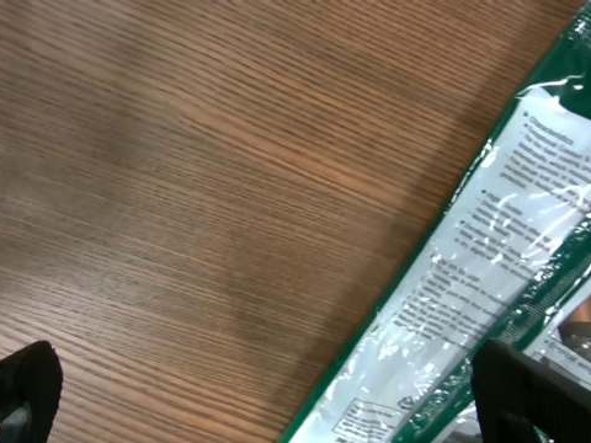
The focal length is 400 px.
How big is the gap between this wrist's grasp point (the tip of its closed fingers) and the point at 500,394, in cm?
5.1

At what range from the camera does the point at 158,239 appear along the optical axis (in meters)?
0.187

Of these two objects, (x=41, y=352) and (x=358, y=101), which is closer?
(x=41, y=352)

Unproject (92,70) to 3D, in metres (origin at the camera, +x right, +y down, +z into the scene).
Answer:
(-0.087, -0.065, 0.166)

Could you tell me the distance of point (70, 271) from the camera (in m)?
0.190

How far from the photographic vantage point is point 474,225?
175 millimetres

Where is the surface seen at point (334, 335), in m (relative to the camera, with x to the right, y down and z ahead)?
(0.019, 0.058, 0.204)

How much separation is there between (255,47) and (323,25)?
2.9 centimetres

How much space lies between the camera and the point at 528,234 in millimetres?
176

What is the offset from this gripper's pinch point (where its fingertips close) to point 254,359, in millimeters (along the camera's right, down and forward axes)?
(-14, 38, 111)

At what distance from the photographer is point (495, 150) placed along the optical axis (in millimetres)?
169

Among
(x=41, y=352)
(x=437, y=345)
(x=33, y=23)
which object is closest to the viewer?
(x=41, y=352)

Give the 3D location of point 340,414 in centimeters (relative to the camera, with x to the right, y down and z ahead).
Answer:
(2.2, 9.5, 19.7)

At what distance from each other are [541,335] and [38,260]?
9.47 inches

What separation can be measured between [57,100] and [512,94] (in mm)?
193

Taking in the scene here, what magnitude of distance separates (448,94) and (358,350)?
0.121m

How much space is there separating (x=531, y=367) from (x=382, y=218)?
111 mm

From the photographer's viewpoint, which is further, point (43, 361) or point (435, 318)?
point (435, 318)

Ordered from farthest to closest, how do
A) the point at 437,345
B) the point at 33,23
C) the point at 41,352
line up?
the point at 437,345 → the point at 33,23 → the point at 41,352

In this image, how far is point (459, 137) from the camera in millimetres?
180

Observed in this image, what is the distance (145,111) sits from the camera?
171 mm

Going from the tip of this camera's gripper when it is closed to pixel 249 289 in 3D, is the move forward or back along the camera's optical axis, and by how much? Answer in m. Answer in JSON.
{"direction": "forward", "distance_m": 0.101}

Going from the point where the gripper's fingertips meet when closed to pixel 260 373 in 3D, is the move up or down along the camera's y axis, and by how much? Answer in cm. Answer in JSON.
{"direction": "down", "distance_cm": 4.6}

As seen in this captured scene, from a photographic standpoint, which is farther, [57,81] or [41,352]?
[57,81]

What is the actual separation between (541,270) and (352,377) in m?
0.097

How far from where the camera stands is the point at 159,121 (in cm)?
17.2

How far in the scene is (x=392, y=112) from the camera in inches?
6.92
